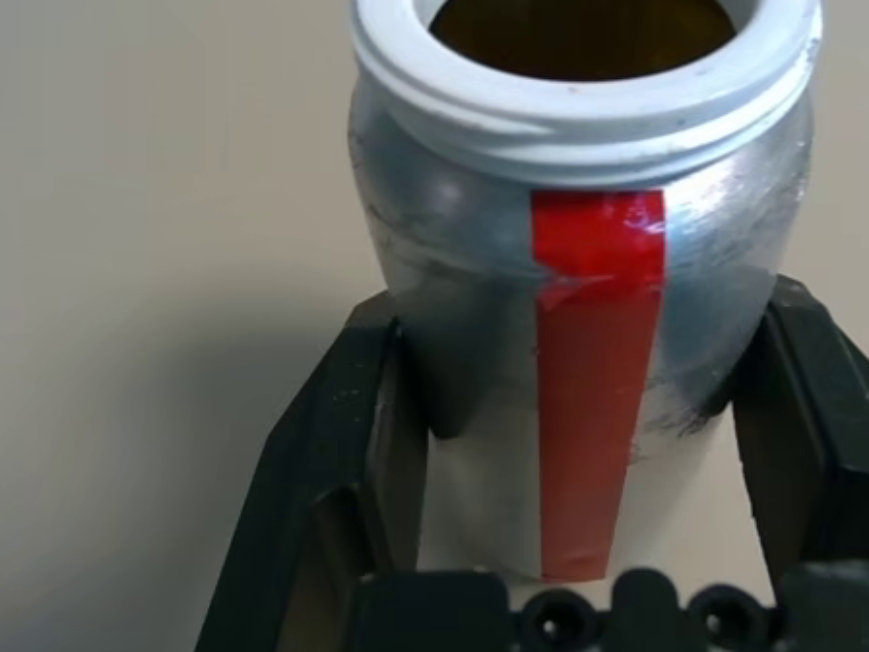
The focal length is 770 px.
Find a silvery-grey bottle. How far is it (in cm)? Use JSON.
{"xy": [586, 41], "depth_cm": 9.7}
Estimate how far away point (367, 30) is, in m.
0.072
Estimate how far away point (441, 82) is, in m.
0.067
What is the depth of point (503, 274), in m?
0.073
